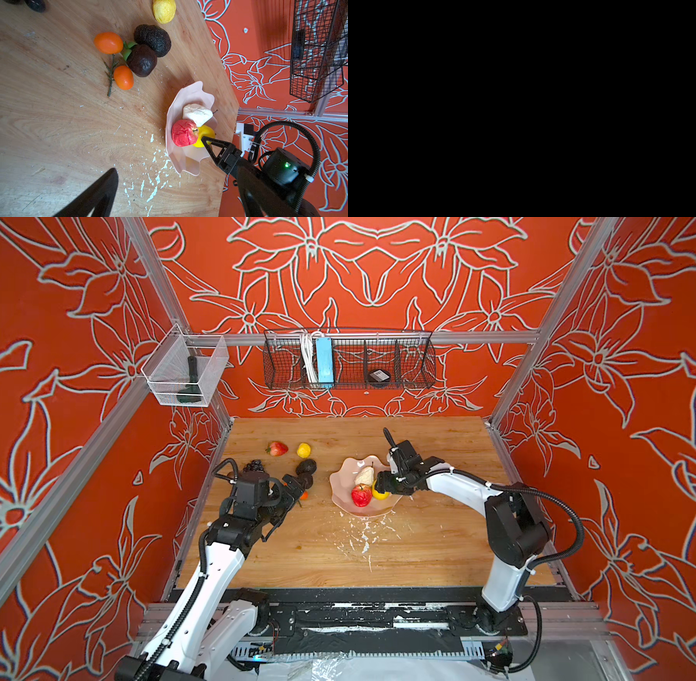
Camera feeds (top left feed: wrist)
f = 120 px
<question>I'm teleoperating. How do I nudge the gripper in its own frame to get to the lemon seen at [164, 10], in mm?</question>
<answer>left: 25 mm; up: 143 mm; forward: 279 mm</answer>
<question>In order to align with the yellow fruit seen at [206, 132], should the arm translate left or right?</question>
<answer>right</answer>
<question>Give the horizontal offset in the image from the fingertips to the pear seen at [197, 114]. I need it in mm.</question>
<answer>right: 62 mm</answer>
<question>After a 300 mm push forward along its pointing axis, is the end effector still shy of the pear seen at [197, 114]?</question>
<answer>no</answer>
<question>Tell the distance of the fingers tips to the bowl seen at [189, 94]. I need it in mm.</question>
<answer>302 mm</answer>
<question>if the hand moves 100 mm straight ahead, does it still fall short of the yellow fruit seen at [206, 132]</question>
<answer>yes</answer>
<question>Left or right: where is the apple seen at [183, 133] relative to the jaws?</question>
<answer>right</answer>
